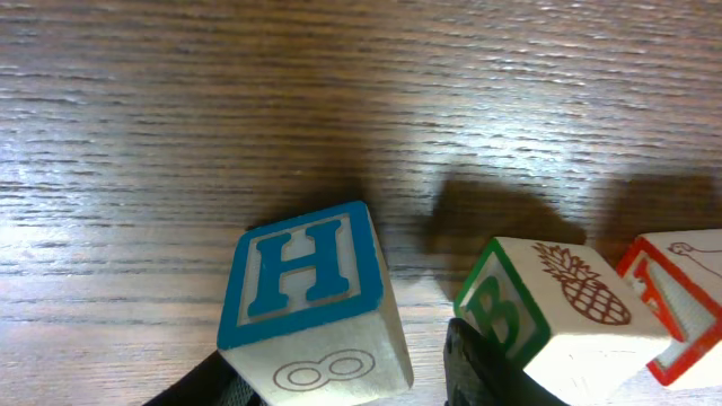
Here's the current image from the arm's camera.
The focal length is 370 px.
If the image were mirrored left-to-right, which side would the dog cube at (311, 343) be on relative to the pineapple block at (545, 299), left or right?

right

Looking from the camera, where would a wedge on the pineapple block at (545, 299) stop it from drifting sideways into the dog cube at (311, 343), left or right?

left

